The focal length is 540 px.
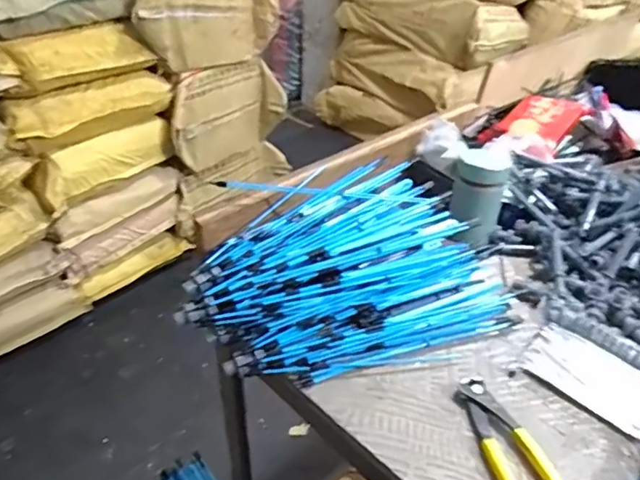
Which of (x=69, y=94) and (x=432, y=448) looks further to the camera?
(x=69, y=94)

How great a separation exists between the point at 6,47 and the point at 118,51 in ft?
0.811

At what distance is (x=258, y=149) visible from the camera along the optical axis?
6.123ft

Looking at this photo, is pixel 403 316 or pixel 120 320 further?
pixel 120 320

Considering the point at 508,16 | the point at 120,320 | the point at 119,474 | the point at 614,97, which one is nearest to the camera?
the point at 614,97

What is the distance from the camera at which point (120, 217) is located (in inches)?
60.07

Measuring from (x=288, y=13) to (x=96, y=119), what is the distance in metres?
1.476

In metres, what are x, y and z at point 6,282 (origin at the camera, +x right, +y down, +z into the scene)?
(-0.784, 0.107, 1.364)

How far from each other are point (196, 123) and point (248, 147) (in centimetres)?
28.3

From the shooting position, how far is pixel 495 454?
1.496 feet

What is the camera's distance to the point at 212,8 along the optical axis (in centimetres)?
146.3

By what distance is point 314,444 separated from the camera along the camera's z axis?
1.286m

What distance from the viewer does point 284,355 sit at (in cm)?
51.3

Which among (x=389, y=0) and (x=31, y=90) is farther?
(x=389, y=0)

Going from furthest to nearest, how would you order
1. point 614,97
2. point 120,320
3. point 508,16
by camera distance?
point 508,16
point 120,320
point 614,97

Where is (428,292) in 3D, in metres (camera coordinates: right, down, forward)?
(0.116, 0.056, 0.568)

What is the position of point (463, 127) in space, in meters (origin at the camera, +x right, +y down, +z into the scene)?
(0.228, -0.180, 0.843)

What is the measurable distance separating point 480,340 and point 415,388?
98mm

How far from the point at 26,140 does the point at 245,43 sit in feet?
2.149

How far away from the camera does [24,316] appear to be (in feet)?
4.676

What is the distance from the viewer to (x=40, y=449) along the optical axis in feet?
3.990

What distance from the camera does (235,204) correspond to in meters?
0.589

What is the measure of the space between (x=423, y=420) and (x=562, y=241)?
300 millimetres
